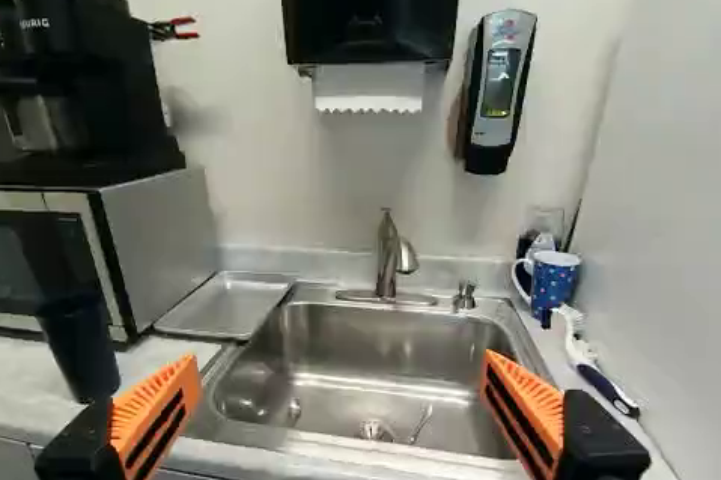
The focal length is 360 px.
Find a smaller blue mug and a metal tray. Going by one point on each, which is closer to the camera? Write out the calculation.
Smaller blue mug: pixel (556, 268), depth: about 75.1 cm
Metal tray: pixel (231, 303), depth: about 91.5 cm
Comparison: 75.1 < 91.5
Closer: smaller blue mug
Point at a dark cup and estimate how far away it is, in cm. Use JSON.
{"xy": [74, 324], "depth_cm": 53.2}
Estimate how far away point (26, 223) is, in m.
0.630
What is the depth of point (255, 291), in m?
0.983
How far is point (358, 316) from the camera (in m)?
0.904
